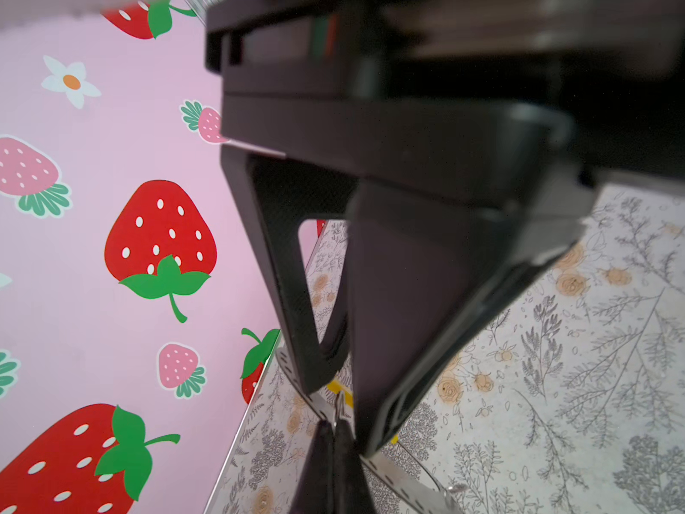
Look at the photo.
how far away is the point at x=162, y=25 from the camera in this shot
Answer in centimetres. about 51.5 cm
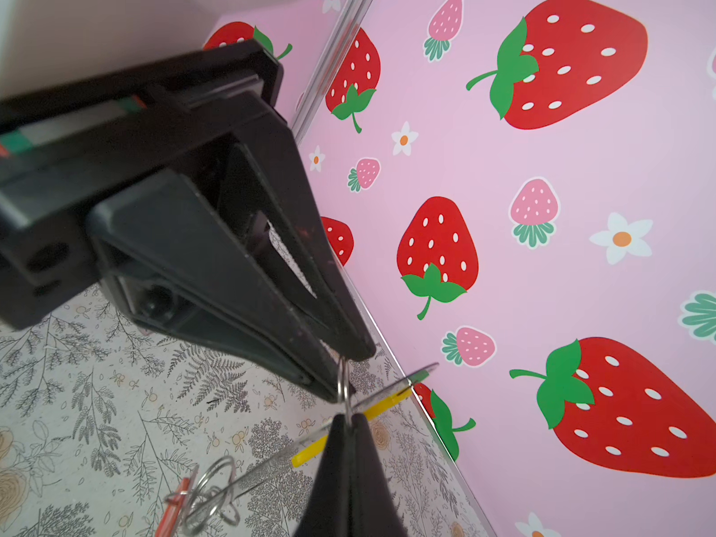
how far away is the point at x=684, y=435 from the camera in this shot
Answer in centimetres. about 38.4 cm
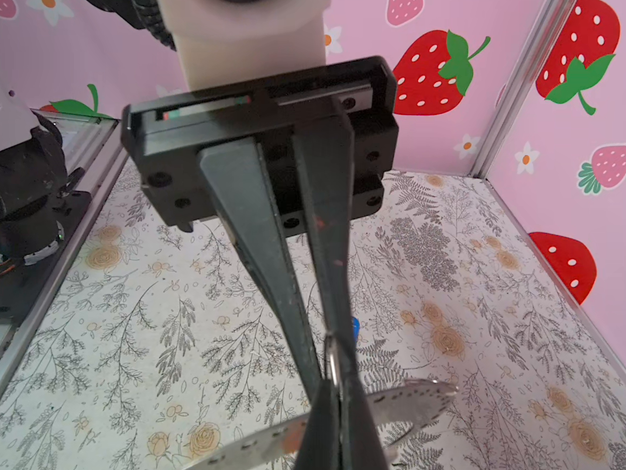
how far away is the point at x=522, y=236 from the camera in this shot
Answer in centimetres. about 65.5 cm
